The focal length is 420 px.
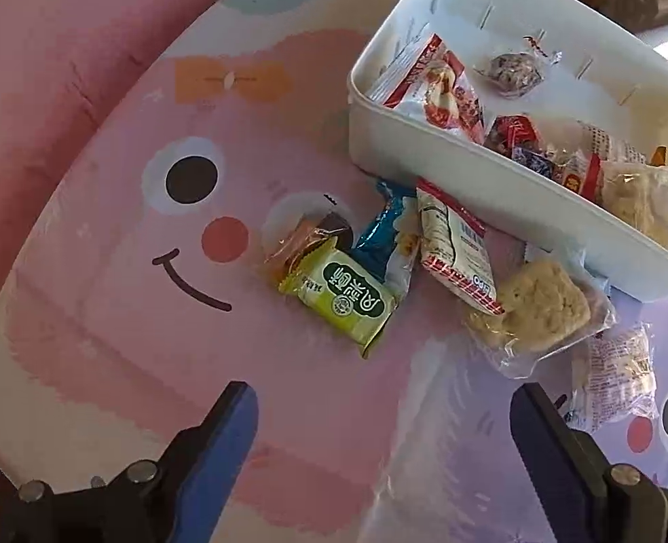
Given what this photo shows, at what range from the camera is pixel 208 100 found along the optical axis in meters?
0.323

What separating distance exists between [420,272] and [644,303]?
211 mm

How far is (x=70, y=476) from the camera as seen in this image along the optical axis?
23.2 centimetres

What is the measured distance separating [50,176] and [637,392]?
686 mm

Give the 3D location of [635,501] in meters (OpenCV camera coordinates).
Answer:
(0.058, 0.046, 0.057)

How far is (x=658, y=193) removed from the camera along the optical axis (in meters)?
0.223

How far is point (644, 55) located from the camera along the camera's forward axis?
28.8cm

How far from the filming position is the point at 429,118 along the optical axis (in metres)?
0.244

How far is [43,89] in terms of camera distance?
1.533 ft

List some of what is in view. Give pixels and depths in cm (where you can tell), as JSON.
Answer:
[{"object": "red-and-white Lipo packet", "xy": [457, 246], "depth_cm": 24.5}, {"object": "clear-wrapped rice cake", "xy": [542, 307]}, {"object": "green packet", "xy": [341, 294], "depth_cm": 25.9}, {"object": "white bin", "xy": [525, 192], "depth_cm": 23.4}, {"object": "blue packet", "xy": [389, 229], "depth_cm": 27.2}]

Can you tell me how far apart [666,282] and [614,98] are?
236 millimetres

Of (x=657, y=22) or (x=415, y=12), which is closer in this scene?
(x=415, y=12)

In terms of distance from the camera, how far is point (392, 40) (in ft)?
0.864

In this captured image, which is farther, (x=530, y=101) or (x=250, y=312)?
(x=530, y=101)

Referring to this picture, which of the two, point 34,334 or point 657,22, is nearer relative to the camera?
point 34,334

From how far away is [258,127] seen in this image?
12.48 inches

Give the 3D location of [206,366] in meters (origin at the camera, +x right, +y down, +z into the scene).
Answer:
(-0.085, 0.062, 0.263)

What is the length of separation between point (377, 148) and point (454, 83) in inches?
2.74
